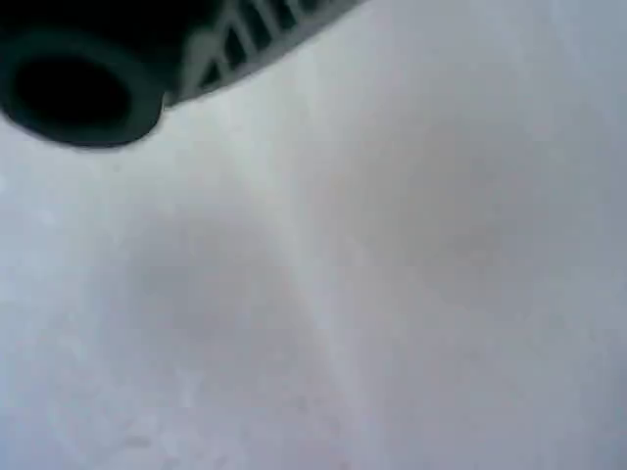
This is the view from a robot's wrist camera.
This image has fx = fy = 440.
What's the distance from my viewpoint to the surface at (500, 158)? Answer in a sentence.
The distance from the camera to the surface at (500, 158) is 17.5 cm.
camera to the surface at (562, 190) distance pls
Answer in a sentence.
The z-distance from the camera to the surface at (562, 190) is 17.5 cm.
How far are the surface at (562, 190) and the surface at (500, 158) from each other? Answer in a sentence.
The surface at (562, 190) and the surface at (500, 158) are 2.8 cm apart.
